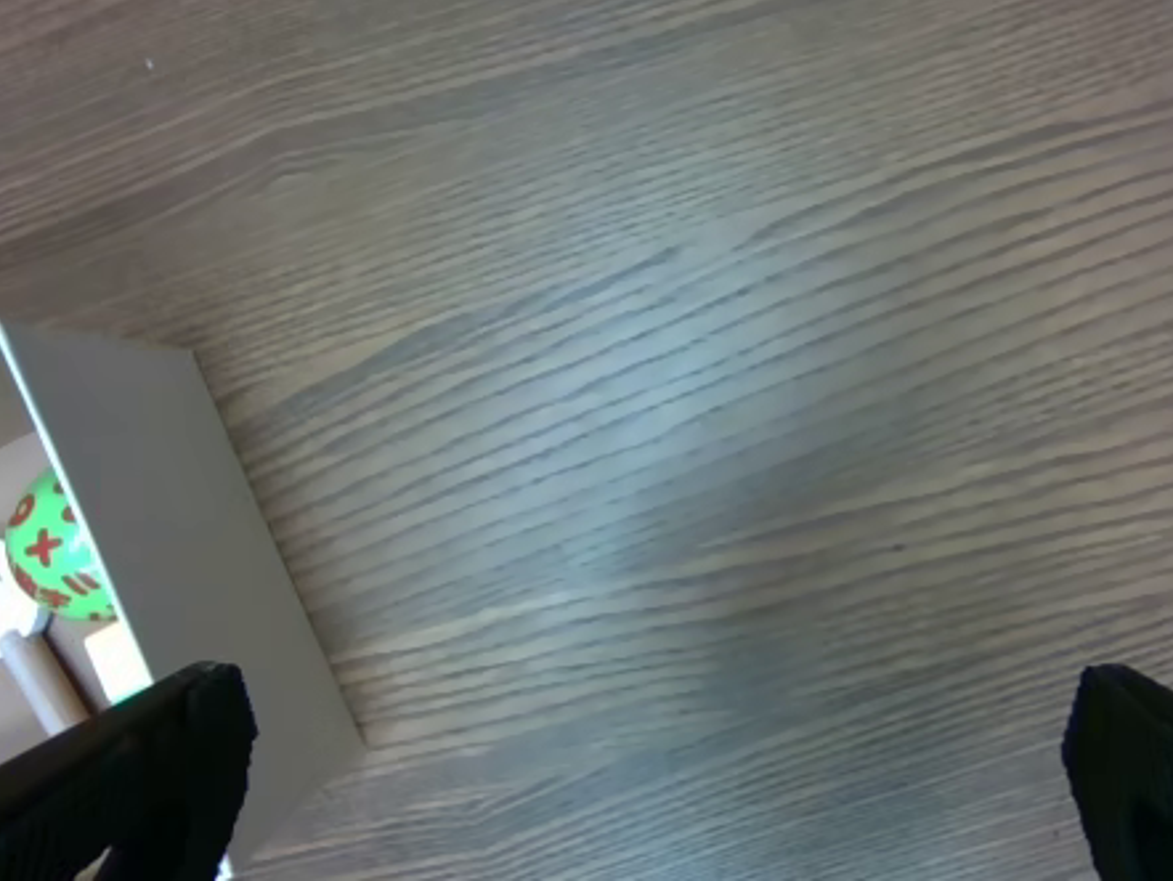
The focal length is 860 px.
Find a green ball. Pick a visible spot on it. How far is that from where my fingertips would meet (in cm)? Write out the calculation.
Where the fingertips would meet: pixel (643, 716), depth ≈ 9.5 cm
Green ball: pixel (54, 563), depth ≈ 29.9 cm
Forward = object depth − fingertip depth = 29.9 − 9.5 = 20.4 cm
Right of the fingertips ≈ -20.7 cm
Down from the fingertips ≈ 2.3 cm
Total distance = √(forward² + right² + down²) = √(20.4² + (-20.7)² + 2.3²) = 29.2 cm
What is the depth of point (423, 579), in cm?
35.7
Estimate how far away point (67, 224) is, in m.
0.374
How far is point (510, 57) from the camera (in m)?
0.363
